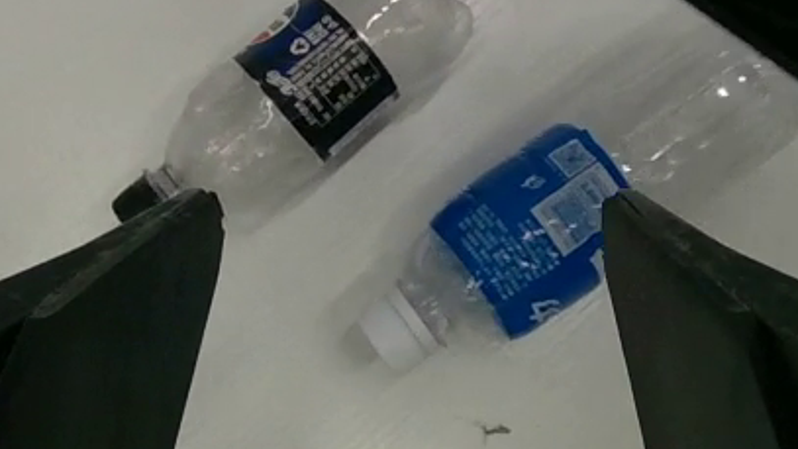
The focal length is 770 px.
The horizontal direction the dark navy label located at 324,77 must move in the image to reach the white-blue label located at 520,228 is right.
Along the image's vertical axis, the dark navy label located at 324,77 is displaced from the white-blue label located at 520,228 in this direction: up.
